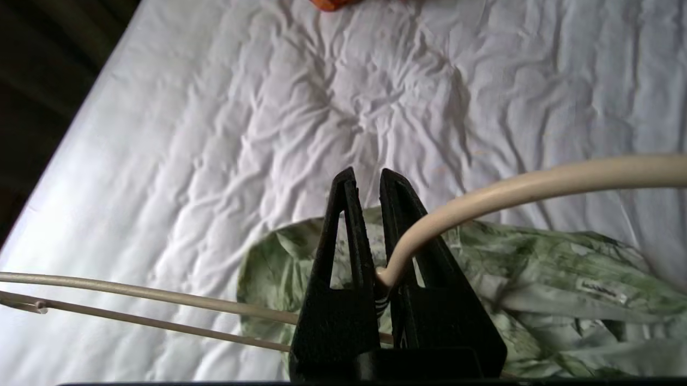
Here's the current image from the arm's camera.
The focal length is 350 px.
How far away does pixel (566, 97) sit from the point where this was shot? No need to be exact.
Approximately 58cm
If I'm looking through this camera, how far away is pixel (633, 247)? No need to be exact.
Approximately 48cm
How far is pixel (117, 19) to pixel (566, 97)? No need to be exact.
Approximately 146cm
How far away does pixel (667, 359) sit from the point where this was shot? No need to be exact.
Approximately 43cm
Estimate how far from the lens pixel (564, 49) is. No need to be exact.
Approximately 60cm
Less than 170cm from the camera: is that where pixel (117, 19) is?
Yes
